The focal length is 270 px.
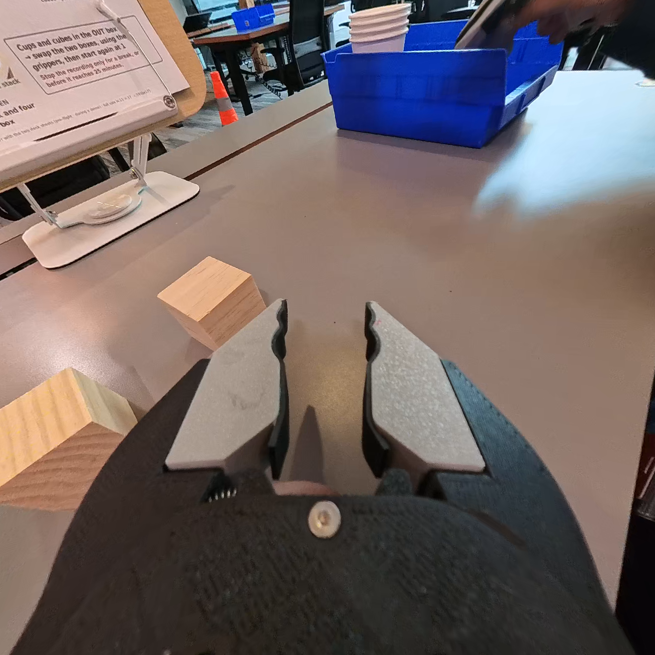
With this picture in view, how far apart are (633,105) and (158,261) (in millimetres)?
701

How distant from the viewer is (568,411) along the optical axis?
162 mm

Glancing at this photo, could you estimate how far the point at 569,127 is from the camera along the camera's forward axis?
1.278ft

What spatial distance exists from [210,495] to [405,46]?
29.51 inches

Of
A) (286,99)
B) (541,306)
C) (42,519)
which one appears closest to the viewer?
(42,519)

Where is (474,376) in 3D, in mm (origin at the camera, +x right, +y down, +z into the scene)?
(98, 32, 183)

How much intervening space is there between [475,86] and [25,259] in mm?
614

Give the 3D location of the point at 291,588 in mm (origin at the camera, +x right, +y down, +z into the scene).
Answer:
(-6, 40, 42)

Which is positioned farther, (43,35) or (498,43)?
(498,43)

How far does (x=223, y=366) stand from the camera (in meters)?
0.090

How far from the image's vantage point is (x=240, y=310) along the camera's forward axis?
0.672 feet

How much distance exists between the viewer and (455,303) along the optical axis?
0.223m

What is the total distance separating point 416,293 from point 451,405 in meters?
0.172

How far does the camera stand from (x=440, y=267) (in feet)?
0.823

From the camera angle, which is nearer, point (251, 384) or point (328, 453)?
point (251, 384)

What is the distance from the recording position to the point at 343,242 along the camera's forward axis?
29.5 cm

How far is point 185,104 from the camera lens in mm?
339
